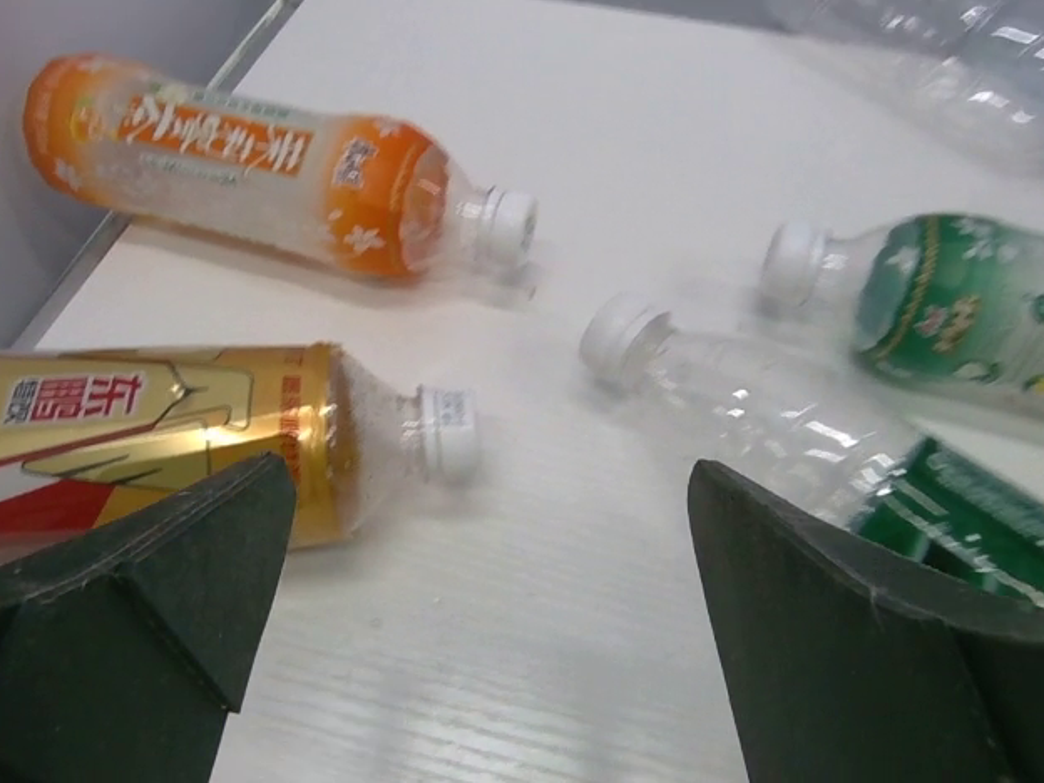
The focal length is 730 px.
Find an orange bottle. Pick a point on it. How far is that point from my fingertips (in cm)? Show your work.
Where the fingertips would meet: at (486, 470), depth ≈ 14.9 cm
Orange bottle: at (330, 188), depth ≈ 27.7 cm
Ahead = object depth − fingertip depth = 27.7 − 14.9 = 12.8 cm
Right of the fingertips ≈ -6.4 cm
Down from the fingertips ≈ -9.4 cm
Total distance = √(ahead² + right² + down²) = √(12.8² + (-6.4)² + (-9.4)²) = 17.1 cm
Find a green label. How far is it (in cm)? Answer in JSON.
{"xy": [951, 516], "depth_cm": 19.6}
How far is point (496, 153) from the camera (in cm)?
37.3
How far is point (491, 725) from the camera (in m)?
0.223
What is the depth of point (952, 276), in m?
0.250
